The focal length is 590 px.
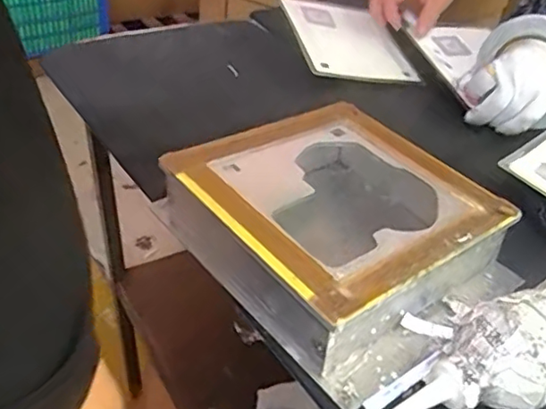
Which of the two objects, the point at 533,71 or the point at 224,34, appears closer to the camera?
the point at 533,71

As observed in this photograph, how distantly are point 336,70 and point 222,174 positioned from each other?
0.264 metres

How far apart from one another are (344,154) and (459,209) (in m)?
0.163

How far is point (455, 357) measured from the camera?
0.348m

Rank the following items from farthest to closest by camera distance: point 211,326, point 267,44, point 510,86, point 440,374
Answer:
point 211,326 > point 267,44 > point 510,86 > point 440,374

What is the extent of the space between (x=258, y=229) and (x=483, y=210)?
17.8 centimetres

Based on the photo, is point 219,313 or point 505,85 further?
point 219,313

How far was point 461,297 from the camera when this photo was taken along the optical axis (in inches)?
17.55

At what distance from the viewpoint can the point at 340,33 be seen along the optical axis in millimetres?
730

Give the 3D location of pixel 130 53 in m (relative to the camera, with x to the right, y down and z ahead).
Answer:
(-0.169, -0.182, 0.732)

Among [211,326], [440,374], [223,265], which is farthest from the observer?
[211,326]

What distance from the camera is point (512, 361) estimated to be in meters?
0.340

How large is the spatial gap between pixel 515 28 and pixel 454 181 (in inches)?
8.69

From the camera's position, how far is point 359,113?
21.56 inches

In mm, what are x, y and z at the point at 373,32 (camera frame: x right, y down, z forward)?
(132, -226, 767)

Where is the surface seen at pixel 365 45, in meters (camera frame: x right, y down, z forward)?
(0.115, -0.199, 0.731)

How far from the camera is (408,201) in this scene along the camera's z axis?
540 mm

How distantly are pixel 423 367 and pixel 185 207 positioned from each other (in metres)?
0.212

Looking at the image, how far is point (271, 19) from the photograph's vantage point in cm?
85.7

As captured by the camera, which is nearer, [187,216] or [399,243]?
[399,243]

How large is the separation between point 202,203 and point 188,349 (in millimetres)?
512

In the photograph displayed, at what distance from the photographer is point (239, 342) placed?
899 mm

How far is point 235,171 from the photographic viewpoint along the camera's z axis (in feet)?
1.548
